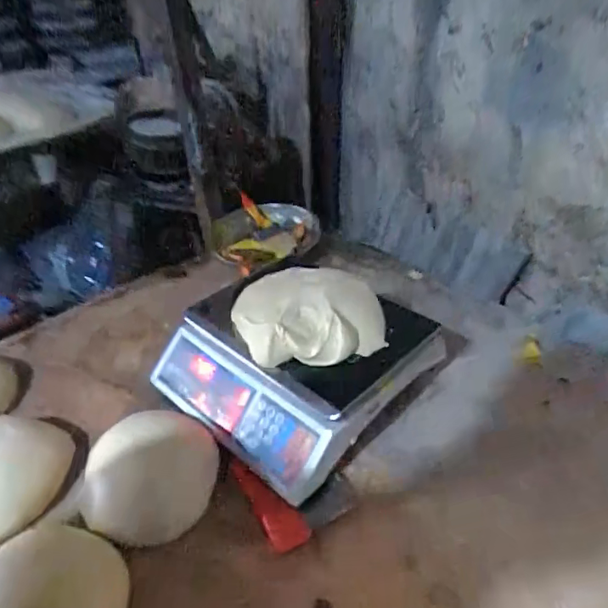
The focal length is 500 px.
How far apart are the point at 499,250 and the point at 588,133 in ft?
1.379

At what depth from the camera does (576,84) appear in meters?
1.177

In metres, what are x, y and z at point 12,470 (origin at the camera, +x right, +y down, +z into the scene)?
(-0.382, 0.218, 0.660)

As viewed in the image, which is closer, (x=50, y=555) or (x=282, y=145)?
(x=50, y=555)

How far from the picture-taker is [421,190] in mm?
1707

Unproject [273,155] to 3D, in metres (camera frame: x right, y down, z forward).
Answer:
(-0.126, -0.602, 2.047)

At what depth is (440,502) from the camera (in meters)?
0.621

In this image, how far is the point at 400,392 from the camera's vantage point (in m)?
0.692

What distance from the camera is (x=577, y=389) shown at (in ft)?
2.410

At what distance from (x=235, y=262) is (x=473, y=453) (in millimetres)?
576

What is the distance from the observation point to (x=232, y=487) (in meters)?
0.612

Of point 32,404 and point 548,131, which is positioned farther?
point 548,131

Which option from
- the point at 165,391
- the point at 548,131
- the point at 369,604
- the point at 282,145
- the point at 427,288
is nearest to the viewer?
the point at 369,604

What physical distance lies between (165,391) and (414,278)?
531 mm

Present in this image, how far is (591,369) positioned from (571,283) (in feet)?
2.205

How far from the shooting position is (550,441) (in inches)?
26.47

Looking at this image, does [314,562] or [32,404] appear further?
[32,404]

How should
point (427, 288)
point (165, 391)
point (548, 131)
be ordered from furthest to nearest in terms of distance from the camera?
point (548, 131) → point (427, 288) → point (165, 391)

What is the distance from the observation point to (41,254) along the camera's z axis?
5.926ft

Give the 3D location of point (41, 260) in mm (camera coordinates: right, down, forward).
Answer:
(-958, -159, 1837)

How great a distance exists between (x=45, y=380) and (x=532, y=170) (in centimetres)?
122.1

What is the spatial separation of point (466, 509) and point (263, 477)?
25.1 centimetres

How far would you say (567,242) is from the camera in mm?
1329
